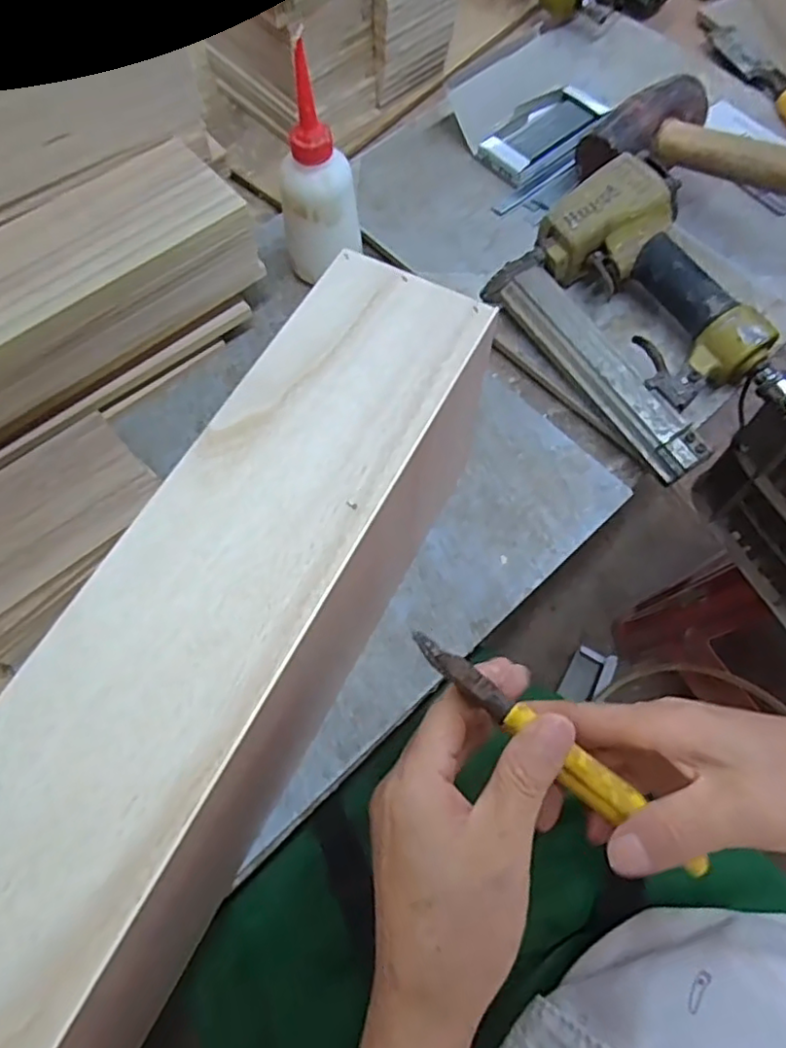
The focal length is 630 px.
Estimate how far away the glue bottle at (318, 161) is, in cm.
47.5
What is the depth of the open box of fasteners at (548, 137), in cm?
58.9
